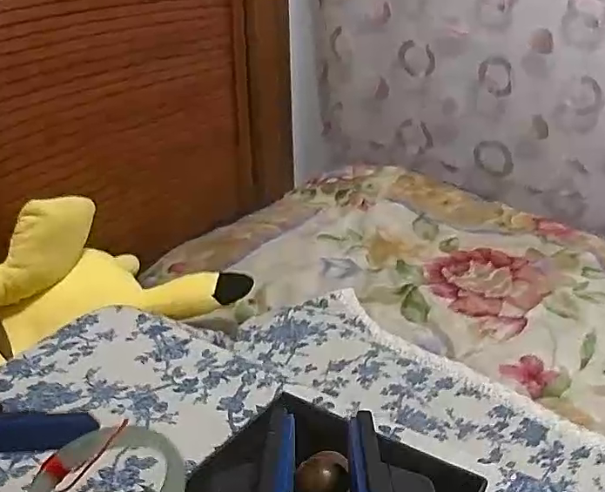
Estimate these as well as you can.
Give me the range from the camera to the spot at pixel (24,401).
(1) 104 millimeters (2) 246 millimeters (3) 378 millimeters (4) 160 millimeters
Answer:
3
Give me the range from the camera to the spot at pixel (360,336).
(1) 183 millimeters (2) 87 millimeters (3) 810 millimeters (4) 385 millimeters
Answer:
3
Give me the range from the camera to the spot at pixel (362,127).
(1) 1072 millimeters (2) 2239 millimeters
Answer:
2
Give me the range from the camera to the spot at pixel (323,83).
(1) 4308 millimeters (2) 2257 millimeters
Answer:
2
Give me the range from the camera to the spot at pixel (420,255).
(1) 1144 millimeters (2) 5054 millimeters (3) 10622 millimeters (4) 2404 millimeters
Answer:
1
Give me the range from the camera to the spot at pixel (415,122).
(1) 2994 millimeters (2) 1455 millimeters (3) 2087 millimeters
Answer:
3
